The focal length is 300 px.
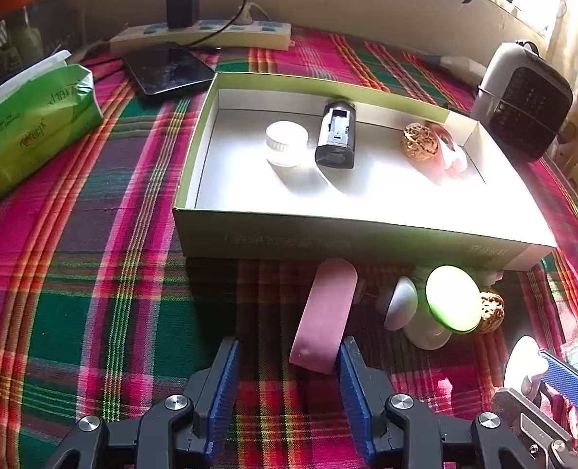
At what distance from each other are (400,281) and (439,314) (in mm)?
23

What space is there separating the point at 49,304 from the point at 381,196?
209 mm

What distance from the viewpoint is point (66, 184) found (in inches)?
6.51

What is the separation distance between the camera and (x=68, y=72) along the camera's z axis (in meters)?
0.172

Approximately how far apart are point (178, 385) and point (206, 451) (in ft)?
0.185

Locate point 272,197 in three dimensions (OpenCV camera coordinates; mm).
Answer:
(-10, -22, 175)

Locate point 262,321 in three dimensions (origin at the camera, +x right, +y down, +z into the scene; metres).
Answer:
(-0.012, 0.039, 0.131)

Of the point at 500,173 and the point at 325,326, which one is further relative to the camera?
the point at 500,173

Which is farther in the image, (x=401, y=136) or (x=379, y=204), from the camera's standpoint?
(x=401, y=136)

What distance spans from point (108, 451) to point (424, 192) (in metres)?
0.228

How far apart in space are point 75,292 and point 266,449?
121mm

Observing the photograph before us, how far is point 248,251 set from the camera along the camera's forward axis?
14.1cm

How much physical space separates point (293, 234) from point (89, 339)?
0.362 ft

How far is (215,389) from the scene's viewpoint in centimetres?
8.1

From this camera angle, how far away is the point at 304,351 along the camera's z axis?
4.23 inches

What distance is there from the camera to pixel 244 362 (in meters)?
0.119

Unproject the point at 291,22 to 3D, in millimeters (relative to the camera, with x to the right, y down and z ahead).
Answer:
(5, -387, 441)

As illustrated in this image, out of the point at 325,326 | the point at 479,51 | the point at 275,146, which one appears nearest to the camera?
the point at 325,326

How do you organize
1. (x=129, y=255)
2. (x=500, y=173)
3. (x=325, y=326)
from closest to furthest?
(x=325, y=326), (x=129, y=255), (x=500, y=173)

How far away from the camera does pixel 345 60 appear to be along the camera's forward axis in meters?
0.356

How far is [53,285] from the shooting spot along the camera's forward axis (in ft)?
0.407

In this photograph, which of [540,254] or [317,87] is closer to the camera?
[540,254]

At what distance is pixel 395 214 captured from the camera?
183mm
